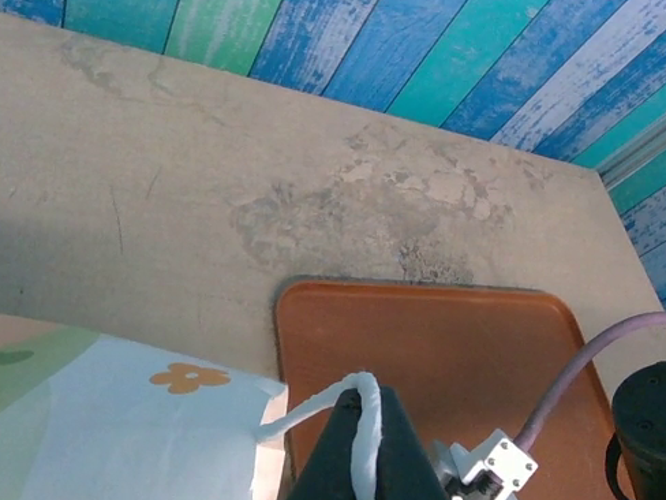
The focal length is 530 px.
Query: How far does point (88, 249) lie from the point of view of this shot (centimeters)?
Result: about 40.9cm
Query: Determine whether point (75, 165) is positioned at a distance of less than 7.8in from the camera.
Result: no
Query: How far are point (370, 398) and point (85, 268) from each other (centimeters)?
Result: about 36.7cm
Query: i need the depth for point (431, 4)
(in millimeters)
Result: about 568mm
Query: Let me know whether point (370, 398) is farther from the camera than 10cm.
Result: no
